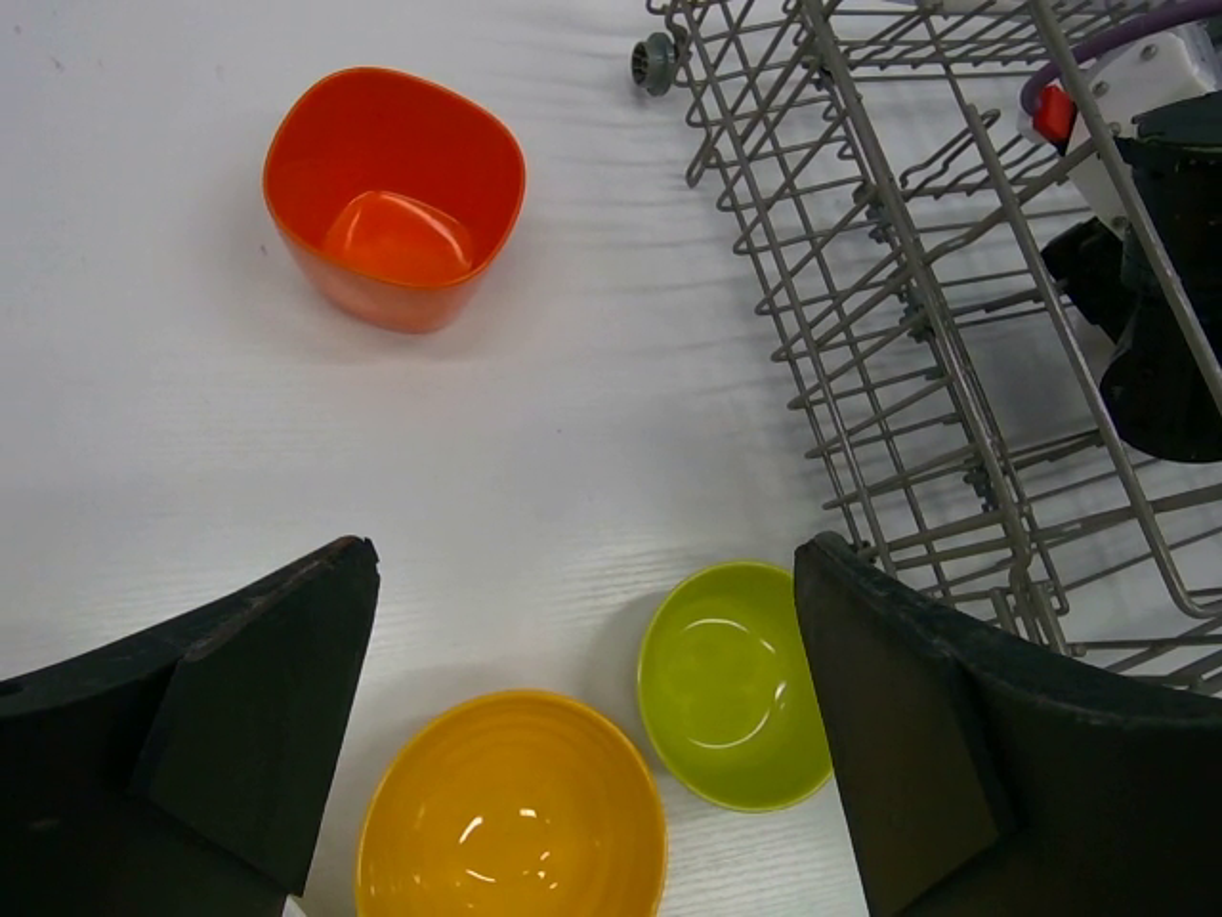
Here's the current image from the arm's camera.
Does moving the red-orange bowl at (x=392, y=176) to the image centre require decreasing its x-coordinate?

no

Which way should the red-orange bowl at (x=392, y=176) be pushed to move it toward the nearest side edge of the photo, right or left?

left

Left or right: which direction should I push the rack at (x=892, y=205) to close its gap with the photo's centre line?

left

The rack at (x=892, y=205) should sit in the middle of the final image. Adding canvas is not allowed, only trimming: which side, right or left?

left

